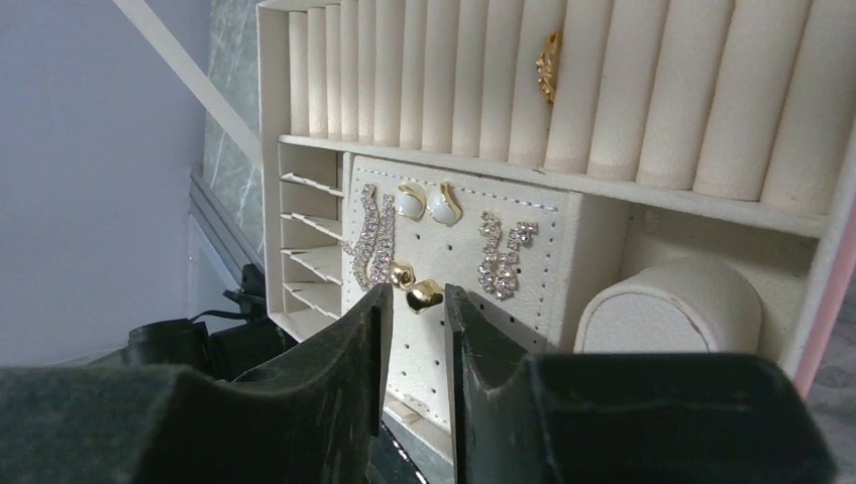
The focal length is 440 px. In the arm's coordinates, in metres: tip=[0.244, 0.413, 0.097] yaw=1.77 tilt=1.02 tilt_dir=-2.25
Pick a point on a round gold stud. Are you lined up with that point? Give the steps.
Round gold stud: pixel (401, 272)
Going straight down, the gripper lands at: (431, 291)
Error right in the picture ~ -0.021 m
Error up in the picture ~ 0.002 m
Picture right, in the arm's axes = (cos(yaw), sin(yaw)) = (cos(1.77), sin(1.77)) = (-0.198, 0.980)
Picture up, in the arm's axes = (-sin(yaw), cos(yaw)) = (-0.980, -0.198)
Move = error right * picture right + error up * picture up = -0.021 * (-0.198, 0.980) + 0.002 * (-0.980, -0.198) = (0.002, -0.021) m
New position = tip + move = (0.244, 0.413) + (0.002, -0.021) = (0.246, 0.392) m
Distance to move = sqrt(0.002**2 + (-0.021)**2) = 0.021 m
Lined up (within 0.02 m)? 0.021 >= 0.02, so no
